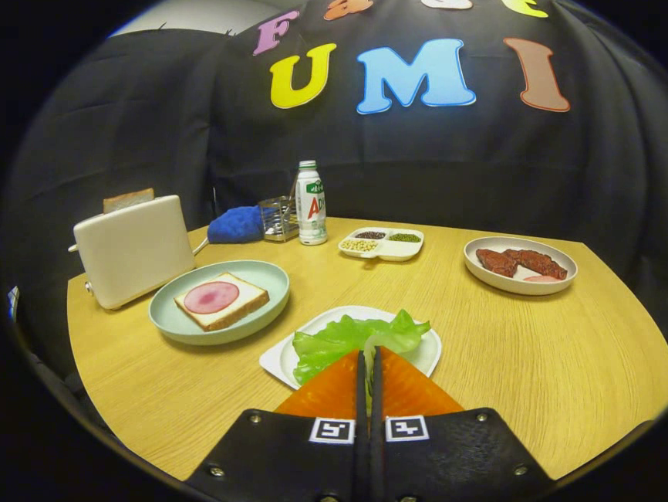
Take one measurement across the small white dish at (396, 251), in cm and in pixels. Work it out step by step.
Real size ≈ 16.6 cm
Opposite edges: (341, 240), (421, 247)
Size in the image = √((421 − 341)² + (247 − 240)²) = 80 px
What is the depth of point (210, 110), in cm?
85.5
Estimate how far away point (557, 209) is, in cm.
51.1
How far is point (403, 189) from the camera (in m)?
0.719
